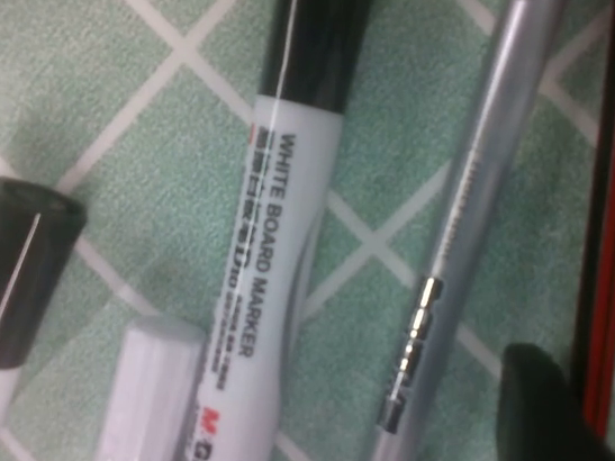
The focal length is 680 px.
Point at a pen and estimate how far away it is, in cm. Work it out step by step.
Pixel: (319, 23)
Opposite edges: (231, 246), (310, 264)
Apparent span = sqrt((310 - 231)^2 + (264 - 246)^2) = 81 px
Real span: about 1.3 cm
Distance from the camera = focal length * real span / apparent span = 680 * 1.3 / 81 = 10.9 cm
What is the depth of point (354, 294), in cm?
12.1
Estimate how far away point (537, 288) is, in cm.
12.1
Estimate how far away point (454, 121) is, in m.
0.113
